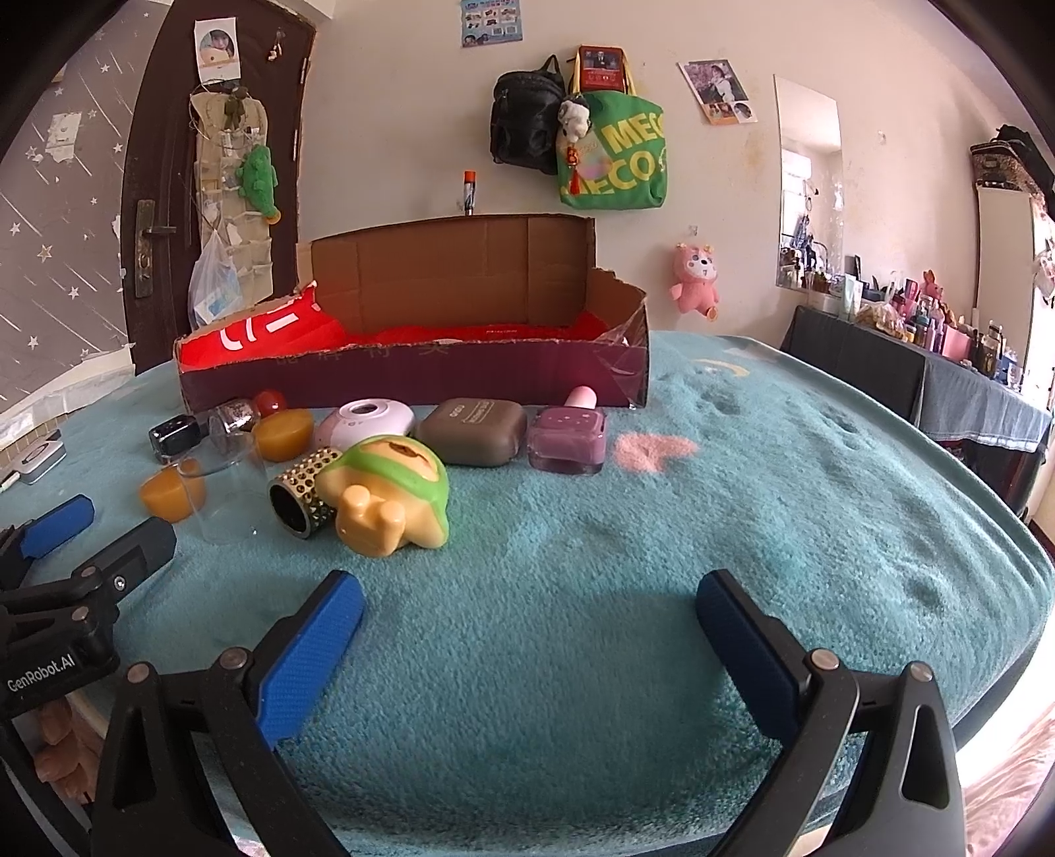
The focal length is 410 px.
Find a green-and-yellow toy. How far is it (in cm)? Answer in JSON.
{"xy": [258, 177], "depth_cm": 76.6}
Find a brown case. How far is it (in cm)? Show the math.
Location: (474, 432)
Edge pixels: (418, 428), (523, 435)
Apparent span = √((523 - 418)² + (435 - 428)²) = 105 px
Physical span ≈ 4.9 cm
Distance from the camera = focal length × physical span / apparent span = 410 × 4.9 / 105 = 19.1 cm
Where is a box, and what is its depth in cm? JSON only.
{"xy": [481, 269], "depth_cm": 43.6}
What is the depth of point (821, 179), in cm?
90.3
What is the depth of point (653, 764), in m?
0.07
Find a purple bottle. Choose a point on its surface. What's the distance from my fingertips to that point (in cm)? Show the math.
Where the fingertips would meet: at (532, 569), depth ≈ 12.9 cm
Purple bottle: at (566, 438), depth ≈ 17.6 cm
Ahead = object depth - fingertip depth = 17.6 - 12.9 = 4.7 cm
Right of the fingertips ≈ 1.5 cm
Down from the fingertips ≈ -4.5 cm
Total distance = √(ahead² + right² + down²) = √(4.7² + 1.5² + (-4.5)²) = 6.7 cm
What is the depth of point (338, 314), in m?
0.46
